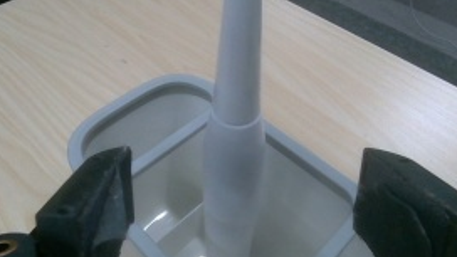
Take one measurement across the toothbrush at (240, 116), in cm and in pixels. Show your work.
Actual size ≈ 1.6 cm
Endpoints: (210, 116), (261, 116)
Size in the image = 261 - 210 = 51 px
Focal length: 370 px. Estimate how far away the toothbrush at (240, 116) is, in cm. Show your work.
Distance = focal length · actual size / size in the image = 370 · 1.6 / 51 = 11.6 cm
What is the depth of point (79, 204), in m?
0.068
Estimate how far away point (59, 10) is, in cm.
40.5
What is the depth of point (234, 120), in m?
0.114
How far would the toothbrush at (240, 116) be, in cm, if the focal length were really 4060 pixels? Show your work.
Distance = focal length · actual size / size in the image = 4060 · 1.6 / 51 = 127.4 cm
